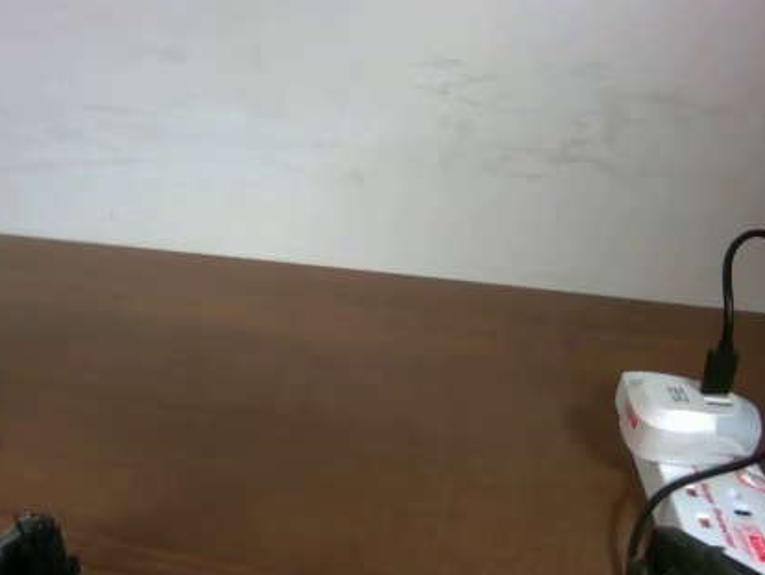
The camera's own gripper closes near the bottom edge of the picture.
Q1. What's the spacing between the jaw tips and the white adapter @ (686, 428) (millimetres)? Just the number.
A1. 299

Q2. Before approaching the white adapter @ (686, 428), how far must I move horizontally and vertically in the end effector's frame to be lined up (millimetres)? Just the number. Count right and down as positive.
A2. 181, 116

